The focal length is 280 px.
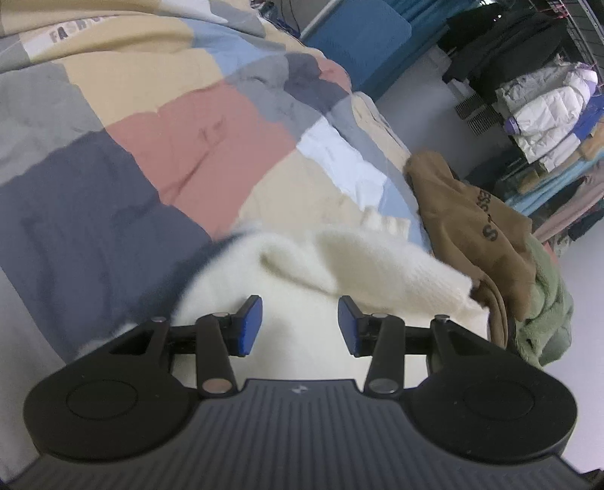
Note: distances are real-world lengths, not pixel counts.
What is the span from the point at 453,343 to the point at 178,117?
349 mm

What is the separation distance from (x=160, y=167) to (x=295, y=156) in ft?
0.684

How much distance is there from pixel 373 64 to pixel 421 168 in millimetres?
880

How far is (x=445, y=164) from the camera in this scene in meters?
0.814

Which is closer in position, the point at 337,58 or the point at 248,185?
the point at 248,185

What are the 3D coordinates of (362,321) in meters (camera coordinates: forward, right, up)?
(0.109, 0.025, -0.034)

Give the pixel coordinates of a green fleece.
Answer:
(544,302)

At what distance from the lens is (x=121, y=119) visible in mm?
239

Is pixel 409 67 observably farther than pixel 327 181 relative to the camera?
Yes

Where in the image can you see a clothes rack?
[540,109]

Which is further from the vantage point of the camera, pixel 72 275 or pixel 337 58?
pixel 337 58

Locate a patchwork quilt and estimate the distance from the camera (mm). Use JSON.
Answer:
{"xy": [189, 143], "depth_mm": 295}

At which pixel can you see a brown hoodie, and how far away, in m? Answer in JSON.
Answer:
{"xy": [476, 222], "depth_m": 0.526}

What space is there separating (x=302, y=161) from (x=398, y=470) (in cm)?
41.0

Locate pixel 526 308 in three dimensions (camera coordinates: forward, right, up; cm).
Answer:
(49.9, 53.8, -16.9)

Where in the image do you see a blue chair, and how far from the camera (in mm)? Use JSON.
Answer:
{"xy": [359, 38], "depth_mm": 1155}

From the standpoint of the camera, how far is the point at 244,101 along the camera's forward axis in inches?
15.62

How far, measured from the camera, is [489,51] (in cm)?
90.8

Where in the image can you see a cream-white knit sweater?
[302,287]

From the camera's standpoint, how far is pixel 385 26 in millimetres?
1077

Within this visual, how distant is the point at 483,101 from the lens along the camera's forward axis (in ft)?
5.175

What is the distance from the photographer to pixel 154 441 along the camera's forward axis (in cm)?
3.9

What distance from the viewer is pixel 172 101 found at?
0.303 m
